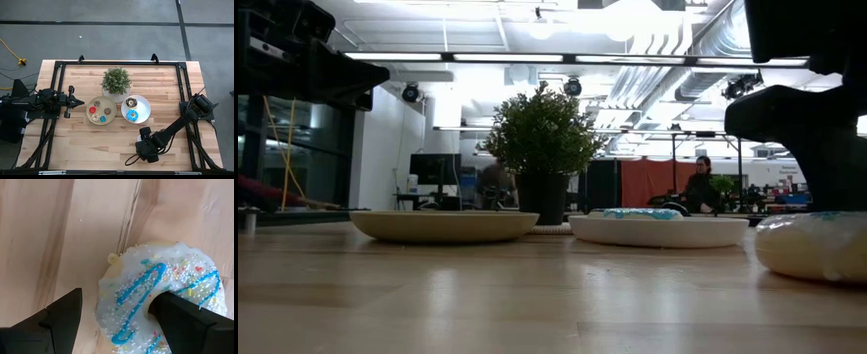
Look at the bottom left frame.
the white donut at (139, 299) offset from gripper (L/R) = right by 9 mm
depth of the white donut at (139, 299) = 86 mm
